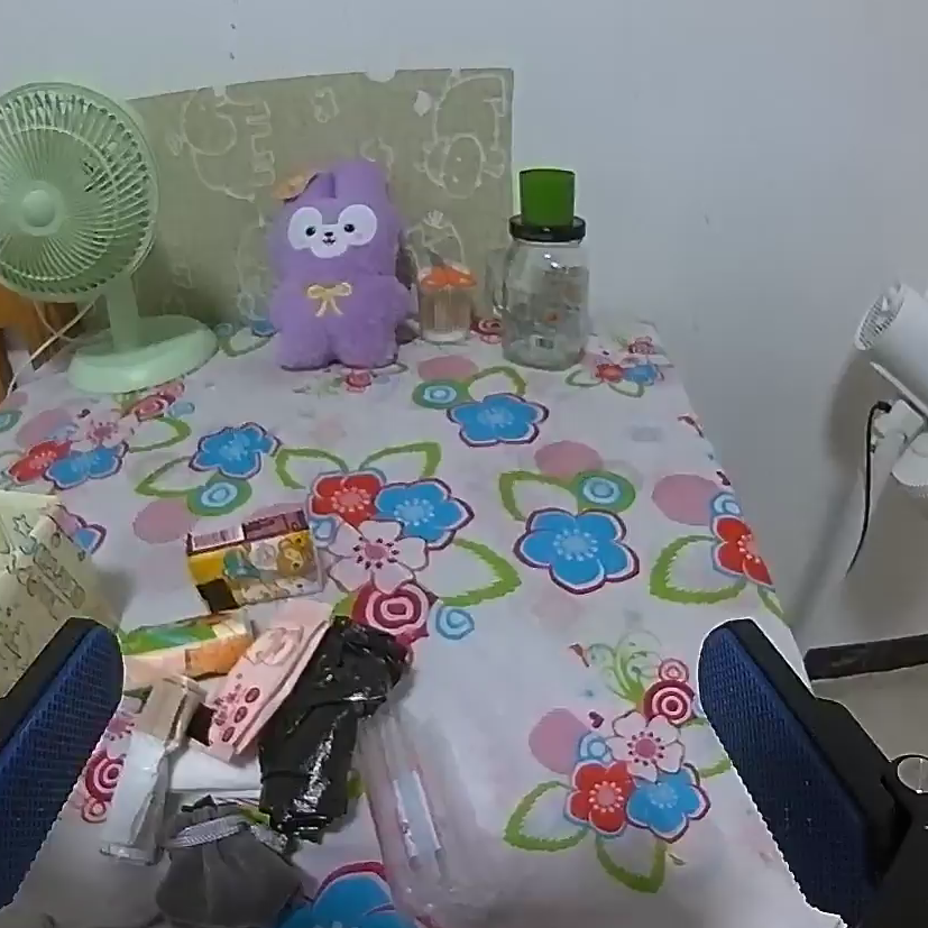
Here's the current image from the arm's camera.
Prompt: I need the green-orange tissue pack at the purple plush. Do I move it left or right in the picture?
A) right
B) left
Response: A

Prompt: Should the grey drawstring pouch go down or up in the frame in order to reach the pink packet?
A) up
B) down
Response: A

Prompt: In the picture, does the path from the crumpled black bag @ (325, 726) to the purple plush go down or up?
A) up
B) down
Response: A

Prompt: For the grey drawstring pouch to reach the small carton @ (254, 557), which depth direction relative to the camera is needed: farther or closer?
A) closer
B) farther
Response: B

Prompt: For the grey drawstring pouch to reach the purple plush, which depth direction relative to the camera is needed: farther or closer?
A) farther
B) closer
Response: A

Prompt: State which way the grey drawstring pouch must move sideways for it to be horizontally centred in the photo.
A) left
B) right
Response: B

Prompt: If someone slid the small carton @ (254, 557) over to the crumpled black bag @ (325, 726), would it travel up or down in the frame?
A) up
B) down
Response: B

